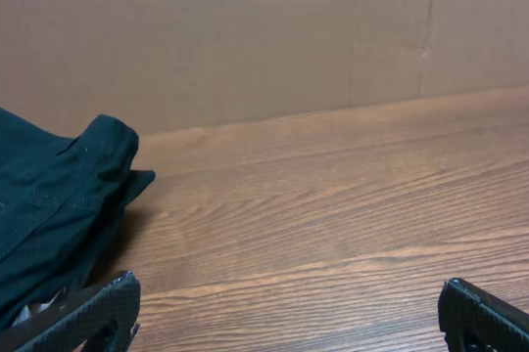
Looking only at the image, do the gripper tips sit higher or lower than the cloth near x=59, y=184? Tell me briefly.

The gripper tips are lower in the image.

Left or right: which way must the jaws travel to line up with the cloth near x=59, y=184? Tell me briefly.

My answer: left.

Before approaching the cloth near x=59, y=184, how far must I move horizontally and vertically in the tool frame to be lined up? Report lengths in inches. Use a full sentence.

It's 7.5 in to the left and 1.9 in down in the gripper's frame.

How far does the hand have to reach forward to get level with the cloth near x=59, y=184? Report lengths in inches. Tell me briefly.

The cloth near x=59, y=184 is 6.2 in ahead.

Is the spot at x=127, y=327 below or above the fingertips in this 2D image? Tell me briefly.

In the 2D image, the spot at x=127, y=327 is below the fingertips.

